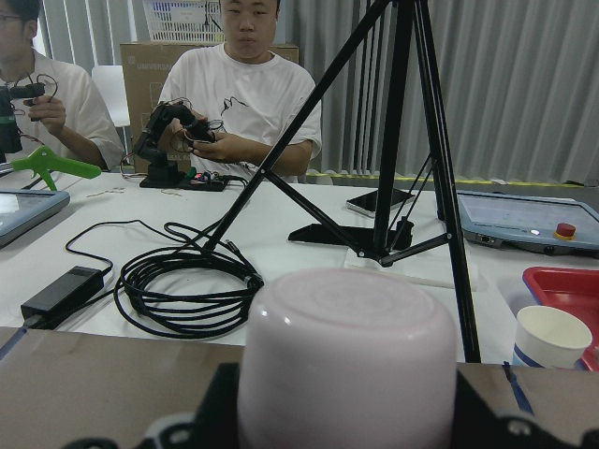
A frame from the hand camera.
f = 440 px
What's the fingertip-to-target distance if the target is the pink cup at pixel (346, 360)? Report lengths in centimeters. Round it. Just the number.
6
